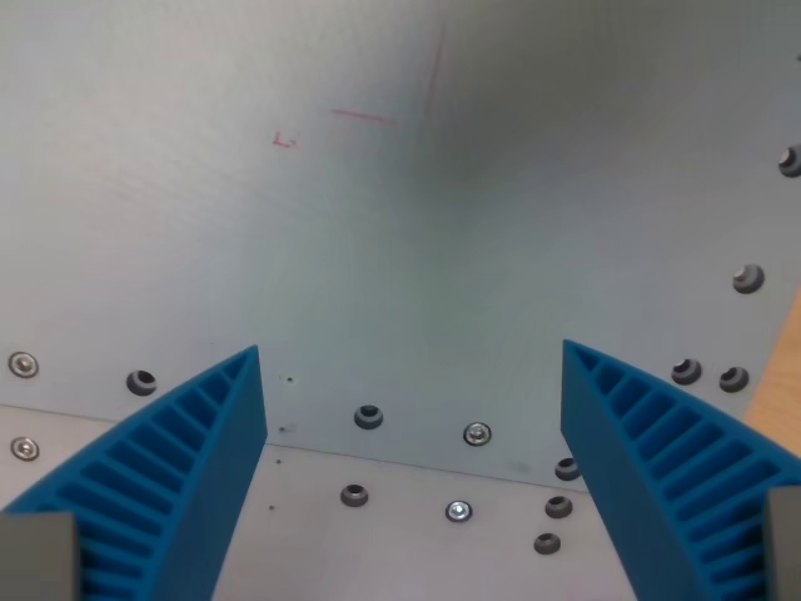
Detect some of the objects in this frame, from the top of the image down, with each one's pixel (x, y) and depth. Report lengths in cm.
metal screw: [23, 364], 46.6 cm
metal screw: [476, 435], 48.8 cm
metal screw: [24, 448], 49.2 cm
metal screw: [457, 511], 51.2 cm

